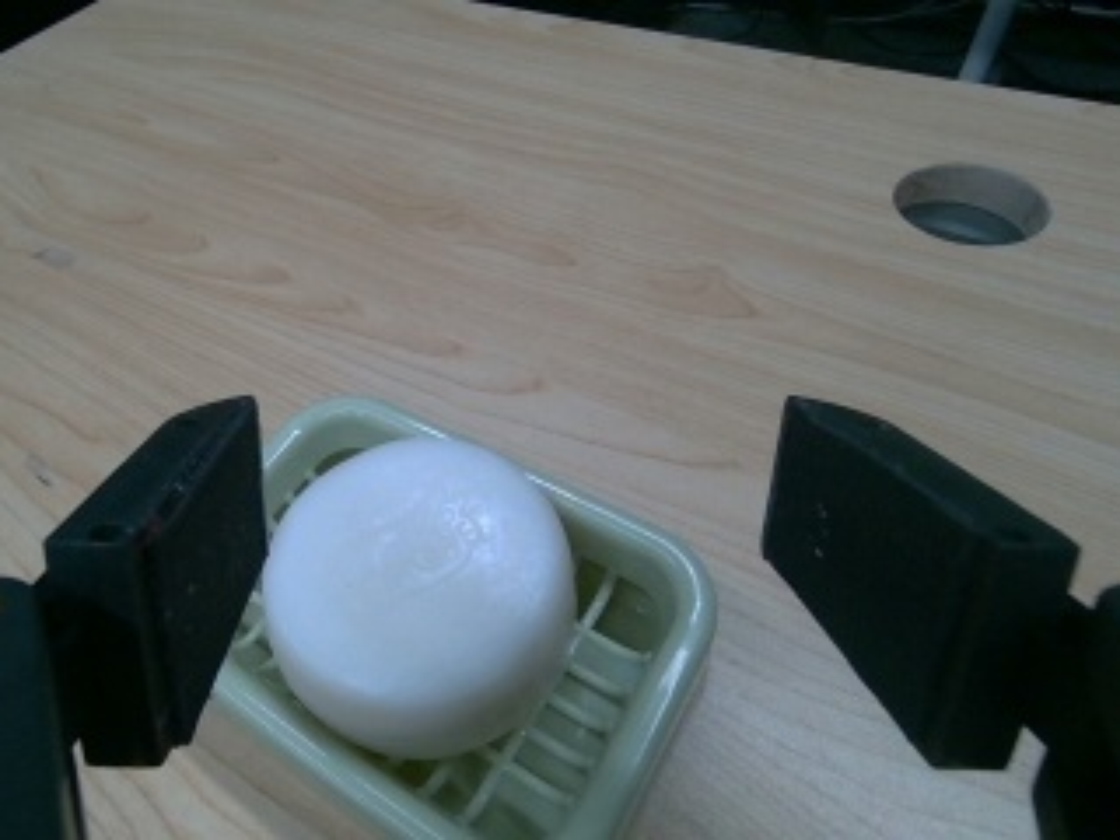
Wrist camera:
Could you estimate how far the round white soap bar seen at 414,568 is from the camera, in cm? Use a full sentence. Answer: Seen from the camera, the round white soap bar seen at 414,568 lies at a depth of 15.4 cm.
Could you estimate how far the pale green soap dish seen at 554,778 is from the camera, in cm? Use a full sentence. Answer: Seen from the camera, the pale green soap dish seen at 554,778 lies at a depth of 15.5 cm.
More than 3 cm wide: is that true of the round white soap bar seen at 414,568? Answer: Yep.
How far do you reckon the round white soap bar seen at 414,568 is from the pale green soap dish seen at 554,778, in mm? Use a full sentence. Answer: The estimated distance from the pale green soap dish seen at 554,778 to the round white soap bar seen at 414,568 is 52 mm.
